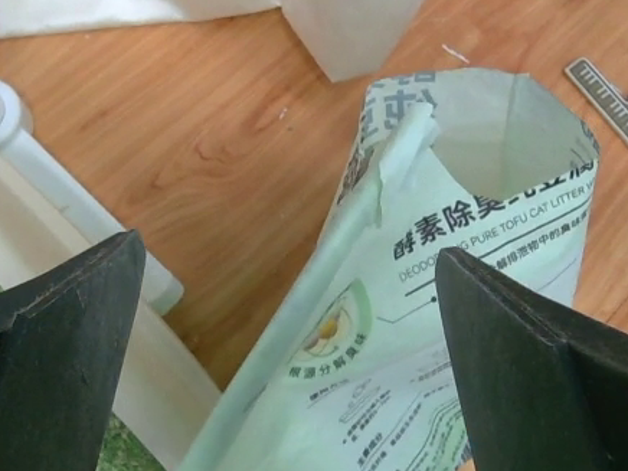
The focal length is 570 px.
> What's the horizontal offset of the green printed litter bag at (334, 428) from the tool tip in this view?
2.1 cm to the right
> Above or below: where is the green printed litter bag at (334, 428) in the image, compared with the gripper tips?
below
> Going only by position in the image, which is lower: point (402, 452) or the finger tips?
point (402, 452)
